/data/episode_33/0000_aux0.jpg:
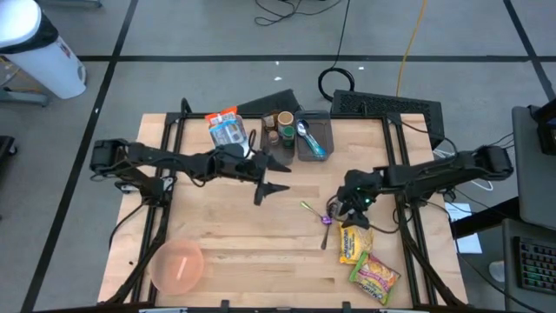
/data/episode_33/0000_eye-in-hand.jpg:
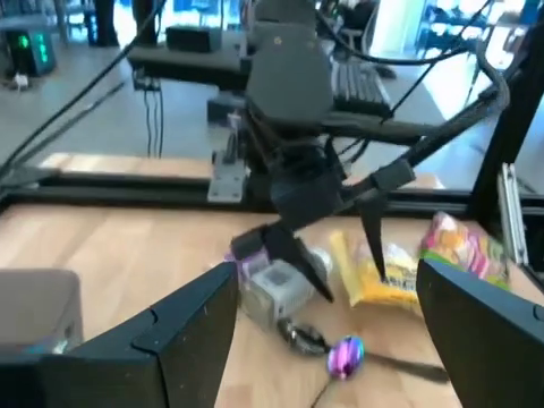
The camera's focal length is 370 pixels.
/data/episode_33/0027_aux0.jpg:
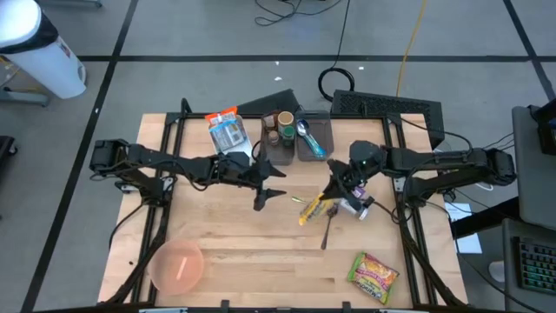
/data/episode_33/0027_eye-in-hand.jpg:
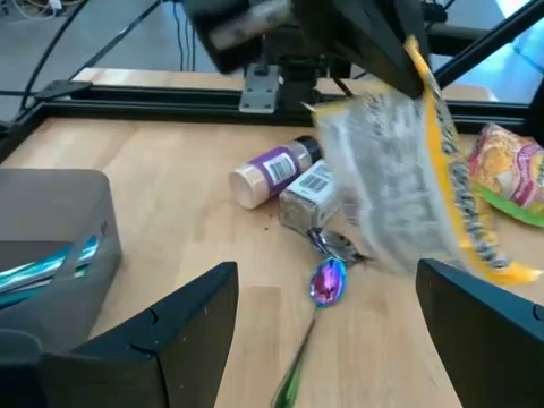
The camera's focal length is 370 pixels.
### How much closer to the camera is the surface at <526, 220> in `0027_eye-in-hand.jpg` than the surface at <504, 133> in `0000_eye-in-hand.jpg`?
13.9 cm

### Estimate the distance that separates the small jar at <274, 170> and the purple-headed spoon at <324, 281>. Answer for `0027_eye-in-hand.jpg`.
Approximately 13.2 cm

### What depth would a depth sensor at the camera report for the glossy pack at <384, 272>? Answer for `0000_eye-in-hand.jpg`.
Approximately 34.7 cm

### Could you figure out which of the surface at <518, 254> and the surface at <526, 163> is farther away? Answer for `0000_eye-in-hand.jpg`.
The surface at <526, 163>

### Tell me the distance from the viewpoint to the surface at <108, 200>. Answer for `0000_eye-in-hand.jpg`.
Approximately 54.9 cm

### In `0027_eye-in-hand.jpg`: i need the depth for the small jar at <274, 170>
Approximately 38.7 cm

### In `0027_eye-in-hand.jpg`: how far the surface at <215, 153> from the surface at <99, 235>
Approximately 21.8 cm

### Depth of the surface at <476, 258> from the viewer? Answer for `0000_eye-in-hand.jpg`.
Approximately 43.5 cm

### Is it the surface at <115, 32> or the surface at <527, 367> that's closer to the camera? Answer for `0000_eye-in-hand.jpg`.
The surface at <527, 367>

